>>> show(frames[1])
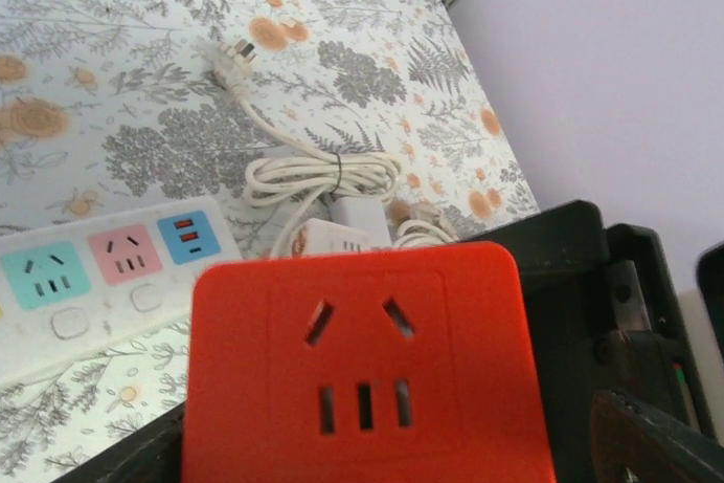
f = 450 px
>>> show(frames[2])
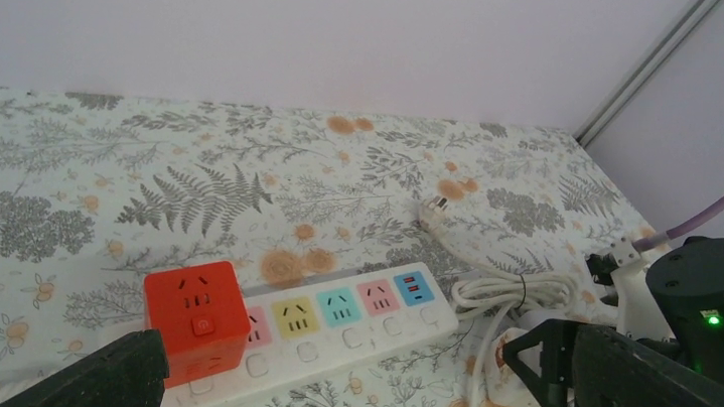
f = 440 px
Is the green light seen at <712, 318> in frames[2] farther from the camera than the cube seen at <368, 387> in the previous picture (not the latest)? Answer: Yes.
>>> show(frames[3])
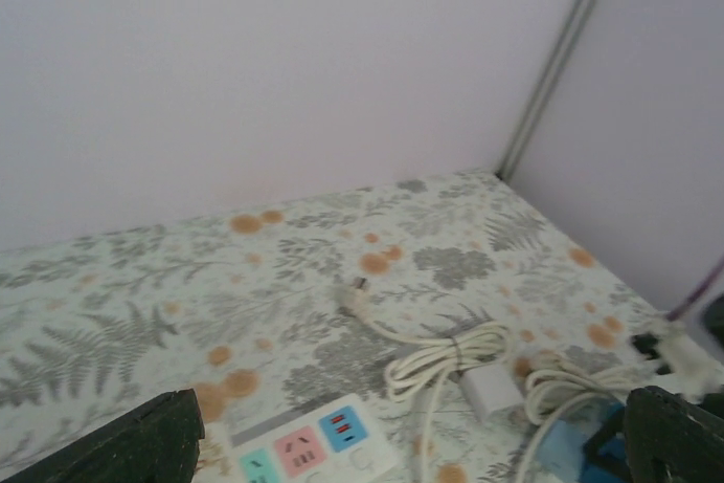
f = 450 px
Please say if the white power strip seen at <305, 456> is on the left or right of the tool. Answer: left
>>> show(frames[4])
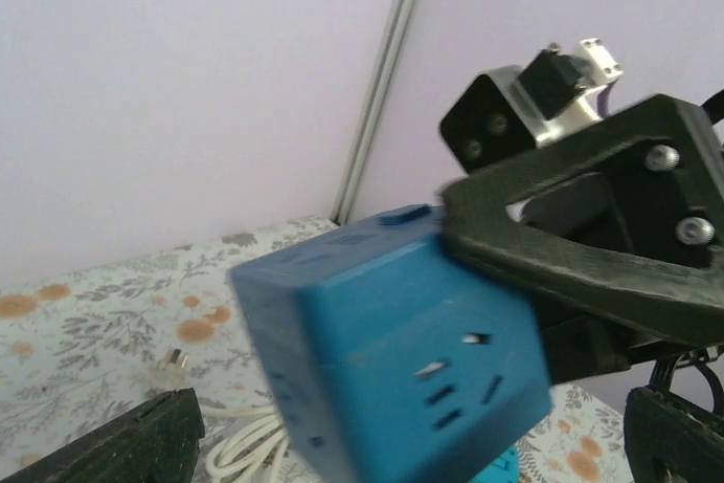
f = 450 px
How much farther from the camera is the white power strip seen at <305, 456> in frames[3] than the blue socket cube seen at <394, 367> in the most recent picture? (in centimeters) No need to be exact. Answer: 28
